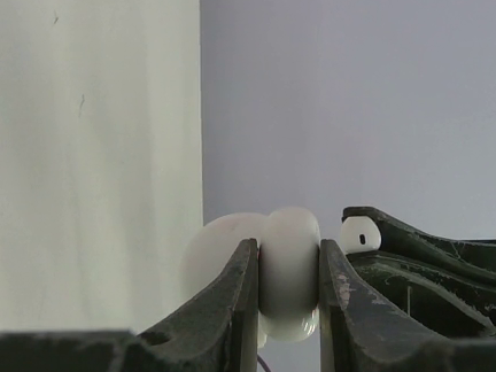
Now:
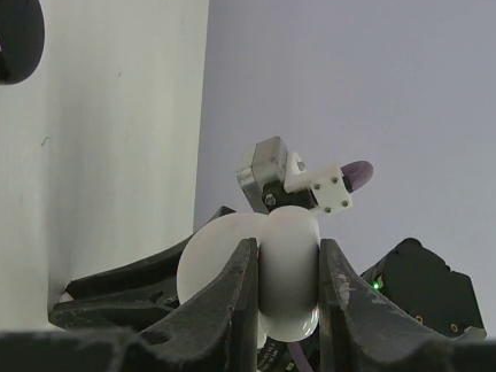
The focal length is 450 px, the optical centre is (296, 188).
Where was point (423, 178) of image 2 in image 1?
[459, 113]
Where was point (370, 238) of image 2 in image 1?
[398, 182]
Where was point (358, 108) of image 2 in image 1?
[383, 34]
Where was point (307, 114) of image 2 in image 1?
[322, 44]
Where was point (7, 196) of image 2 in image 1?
out of view
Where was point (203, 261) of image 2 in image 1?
moved
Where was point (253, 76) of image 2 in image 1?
[258, 2]
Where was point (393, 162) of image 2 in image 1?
[424, 96]
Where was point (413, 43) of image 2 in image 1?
out of view
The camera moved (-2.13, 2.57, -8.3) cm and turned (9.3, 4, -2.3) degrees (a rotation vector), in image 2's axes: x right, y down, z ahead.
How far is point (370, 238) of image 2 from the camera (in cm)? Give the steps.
Same point in image 1: (398, 182)
Lens distortion: small
With the camera's turn undone = (398, 182) rotated by (-9.3, -4, 2.3) degrees = (365, 259)
Shift in y = 259 − 238 = 21 px
Pixels from centre = 259 − 188 = 71 px
Depth = (focal length × move down − pixels from centre × move ahead) ÷ shift = (450 × 2.57 − 71 × (-8.3)) ÷ 21 = (1156.5 − (-589.3)) ÷ 21 = 1745.8 ÷ 21 = 83.1 cm
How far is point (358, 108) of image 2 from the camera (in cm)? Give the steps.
Same point in image 1: (383, 34)
Lens distortion: small
With the camera's turn undone = (383, 34) rotated by (-9.3, -4, 2.3) degrees = (352, 116)
Shift in y = 116 − 108 = 8 px, too small to triangulate
Estimated depth ≈ 81.6 cm
